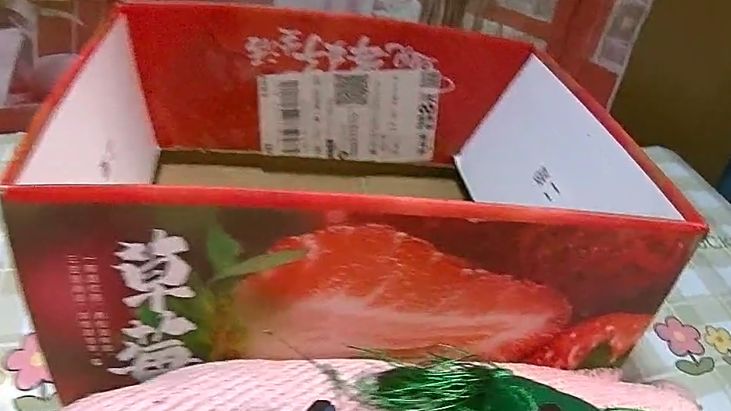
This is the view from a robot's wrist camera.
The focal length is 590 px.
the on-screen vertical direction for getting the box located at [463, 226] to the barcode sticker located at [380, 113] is up
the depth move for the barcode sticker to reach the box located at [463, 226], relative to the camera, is closer
